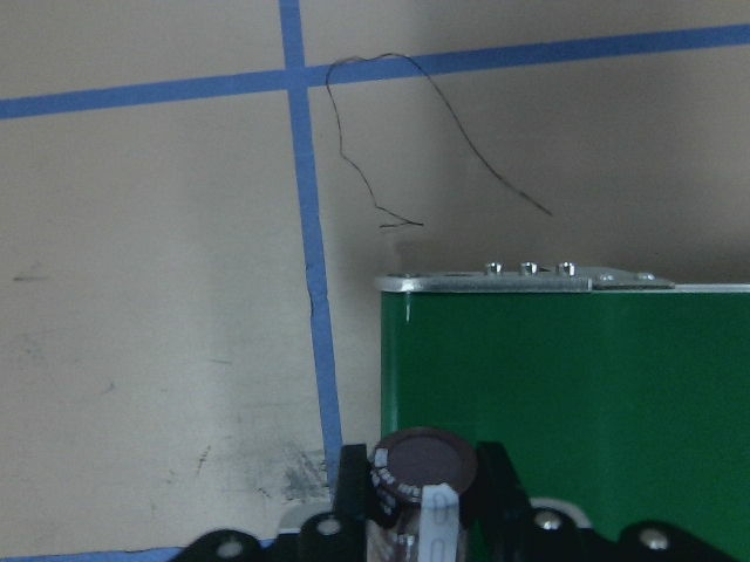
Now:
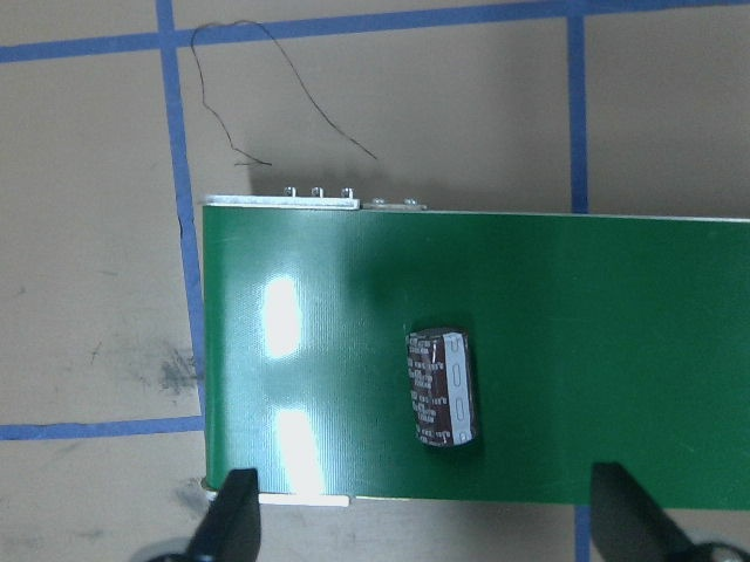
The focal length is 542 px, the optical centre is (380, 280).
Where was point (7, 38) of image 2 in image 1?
[96, 78]
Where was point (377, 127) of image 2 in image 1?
[553, 177]
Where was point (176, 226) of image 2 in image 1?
[305, 302]
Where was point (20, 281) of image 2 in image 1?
[108, 375]
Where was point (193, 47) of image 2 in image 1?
[329, 86]
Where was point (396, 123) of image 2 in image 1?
[575, 172]
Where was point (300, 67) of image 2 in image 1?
[459, 108]
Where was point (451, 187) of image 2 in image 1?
[641, 247]
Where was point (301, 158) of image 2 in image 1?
[460, 217]
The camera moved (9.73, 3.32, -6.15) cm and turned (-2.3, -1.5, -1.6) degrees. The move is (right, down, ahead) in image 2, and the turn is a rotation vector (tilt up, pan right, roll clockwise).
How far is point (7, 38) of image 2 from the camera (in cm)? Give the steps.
Same point in image 1: (96, 78)
Lens distortion: small
With the camera's turn undone = (96, 78) rotated by (2.3, 1.5, 1.6) degrees = (115, 48)
Shift in x = 115 − 7 = 108 px
Pixels from centre = 115 − 380 = -265 px
Depth = (focal length × move right − pixels from centre × move ahead) ÷ shift = (542 × 9.73 − (-265) × (-6.15)) ÷ 108 = (5273.66 − 1629.75) ÷ 108 = 3643.91 ÷ 108 = 33.7 cm
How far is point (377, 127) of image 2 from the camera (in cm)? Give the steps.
Same point in image 1: (553, 177)
Lens distortion: small
With the camera's turn undone = (553, 177) rotated by (2.3, 1.5, 1.6) degrees = (573, 158)
Shift in x = 573 − 377 = 196 px
Pixels from centre = 573 − 380 = 193 px
Depth = (focal length × move right − pixels from centre × move ahead) ÷ shift = (542 × 9.73 − 193 × (-6.15)) ÷ 196 = (5273.66 − (-1186.95)) ÷ 196 = 6460.61 ÷ 196 = 33.0 cm
